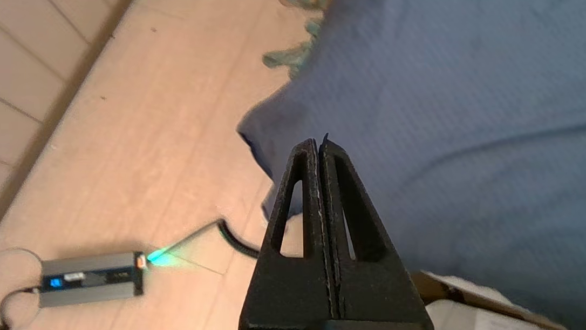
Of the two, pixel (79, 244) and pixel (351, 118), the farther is pixel (79, 244).
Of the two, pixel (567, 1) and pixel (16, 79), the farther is pixel (16, 79).
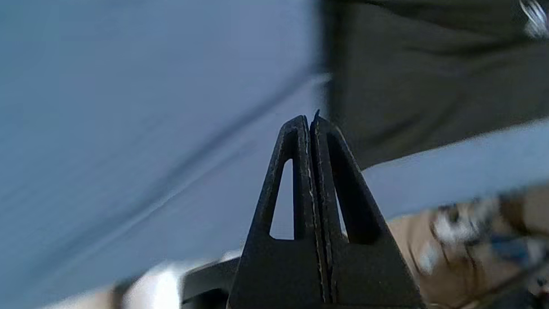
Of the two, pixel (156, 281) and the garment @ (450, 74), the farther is the garment @ (450, 74).
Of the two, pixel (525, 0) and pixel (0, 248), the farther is pixel (525, 0).
